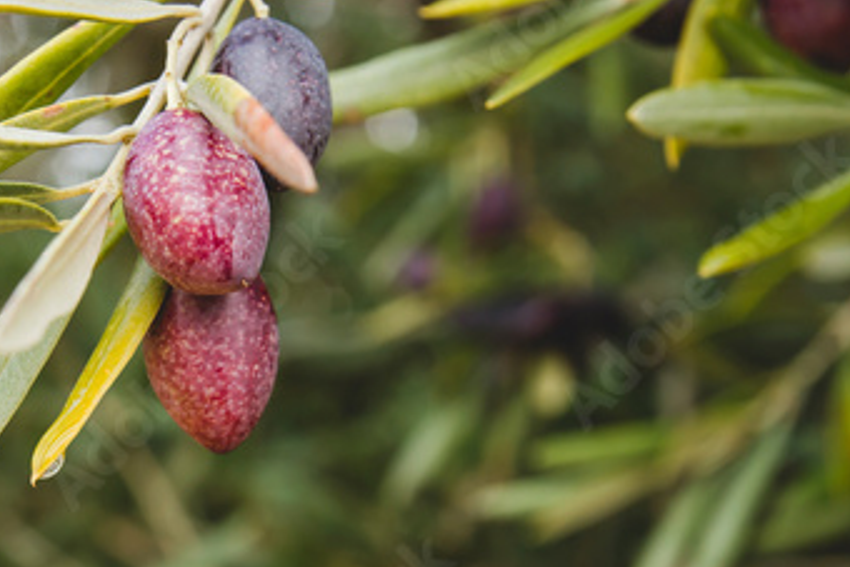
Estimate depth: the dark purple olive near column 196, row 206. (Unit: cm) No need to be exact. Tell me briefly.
Around 22cm.
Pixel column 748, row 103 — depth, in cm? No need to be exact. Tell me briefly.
Roughly 29cm from the viewpoint.
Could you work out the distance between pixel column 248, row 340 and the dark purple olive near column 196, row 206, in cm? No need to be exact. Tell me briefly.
About 2cm apart.
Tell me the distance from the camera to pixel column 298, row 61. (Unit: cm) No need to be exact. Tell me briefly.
24cm or so.
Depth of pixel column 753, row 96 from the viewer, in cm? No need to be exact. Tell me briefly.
Estimated at 29cm.
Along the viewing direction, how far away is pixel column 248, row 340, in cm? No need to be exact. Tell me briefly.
Maybe 23cm.
